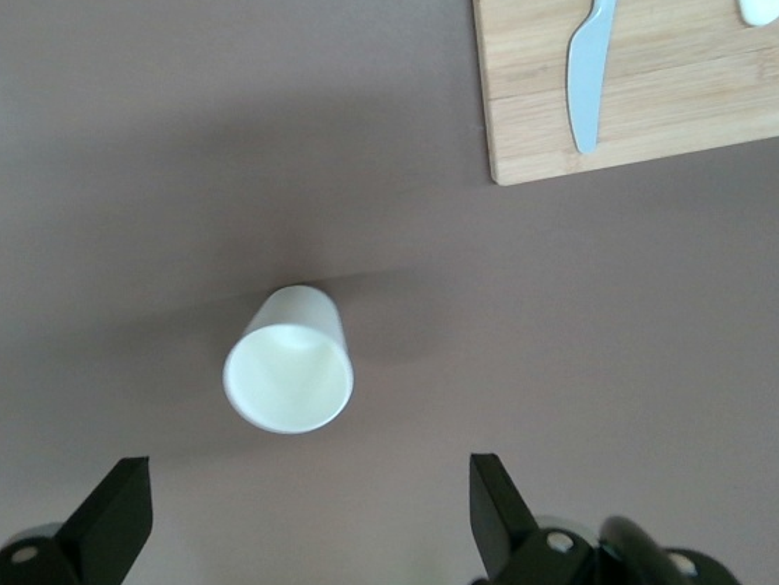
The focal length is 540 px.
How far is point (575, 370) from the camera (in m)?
0.416
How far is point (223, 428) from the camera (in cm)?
43.8
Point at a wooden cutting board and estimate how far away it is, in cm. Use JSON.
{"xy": [698, 81], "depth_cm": 32.7}
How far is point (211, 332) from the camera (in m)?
0.406
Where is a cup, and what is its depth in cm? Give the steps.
Pixel: (297, 323)
Endpoints: (246, 330), (348, 399)
Size in pixels = √((348 − 246)² + (399 − 330)²) = 123 px
Actual size ≈ 7.5 cm
Depth = focal length × actual size ÷ size in pixels = 540 × 7.5 ÷ 123 = 32.9 cm
